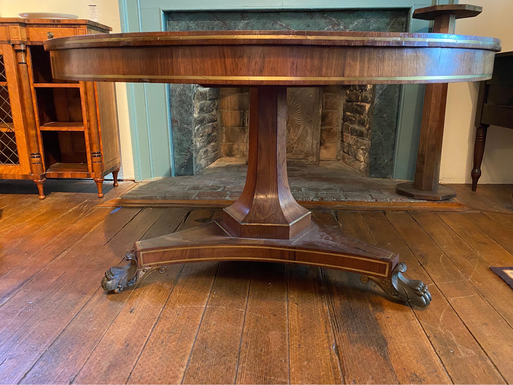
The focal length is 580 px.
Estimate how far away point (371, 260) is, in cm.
186.3
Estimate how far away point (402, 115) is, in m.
3.390
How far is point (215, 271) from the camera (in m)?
2.129
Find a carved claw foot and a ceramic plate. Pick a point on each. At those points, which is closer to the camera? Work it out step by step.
Carved claw foot: pixel (403, 287), depth ≈ 187.2 cm
Ceramic plate: pixel (46, 15), depth ≈ 297.9 cm
Depths: 187.2 < 297.9
Closer to the camera: carved claw foot
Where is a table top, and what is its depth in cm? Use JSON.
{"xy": [275, 58], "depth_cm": 140.9}
